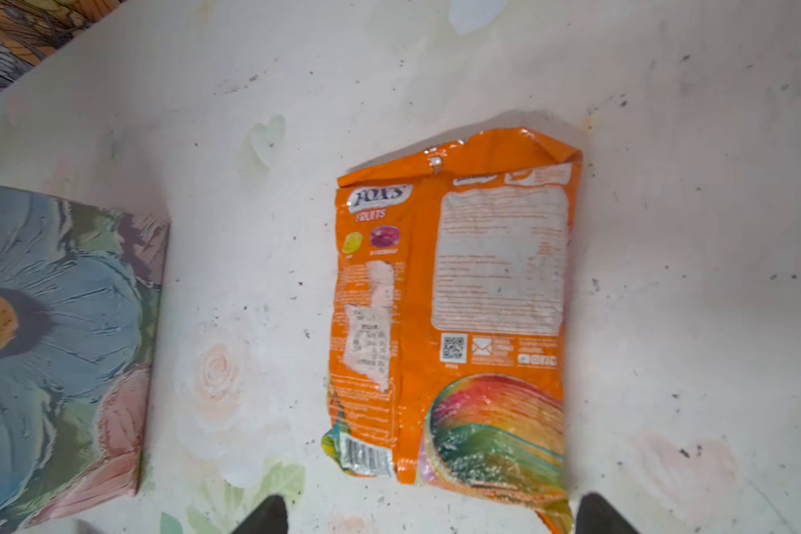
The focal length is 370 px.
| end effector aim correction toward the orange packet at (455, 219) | Right by 1 centimeter, up by 4 centimeters. |
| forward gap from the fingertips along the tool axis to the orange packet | 11 centimeters. |
